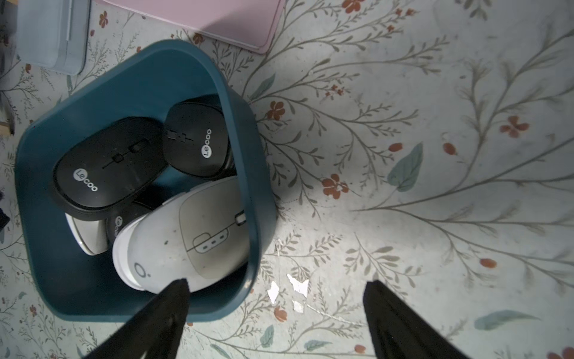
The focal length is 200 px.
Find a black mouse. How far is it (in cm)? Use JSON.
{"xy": [108, 167], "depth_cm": 16.3}
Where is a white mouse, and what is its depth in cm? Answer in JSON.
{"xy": [188, 241], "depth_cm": 11.8}
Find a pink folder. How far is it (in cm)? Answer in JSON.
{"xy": [240, 23], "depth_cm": 17.6}
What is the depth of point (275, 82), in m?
0.170
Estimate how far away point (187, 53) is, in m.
0.120
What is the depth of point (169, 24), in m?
0.202
